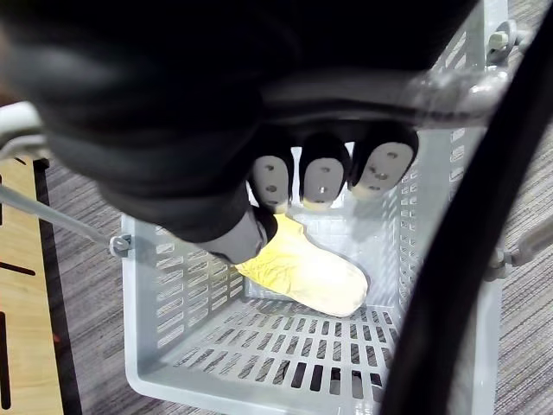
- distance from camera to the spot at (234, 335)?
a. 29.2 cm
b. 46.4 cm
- a
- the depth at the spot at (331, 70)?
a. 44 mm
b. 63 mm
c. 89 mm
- b
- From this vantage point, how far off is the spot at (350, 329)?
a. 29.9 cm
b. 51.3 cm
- a
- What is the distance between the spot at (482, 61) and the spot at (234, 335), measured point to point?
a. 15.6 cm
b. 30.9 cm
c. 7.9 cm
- b
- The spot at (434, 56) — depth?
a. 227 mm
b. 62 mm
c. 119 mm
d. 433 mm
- b
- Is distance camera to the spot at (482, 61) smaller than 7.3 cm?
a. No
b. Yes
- a
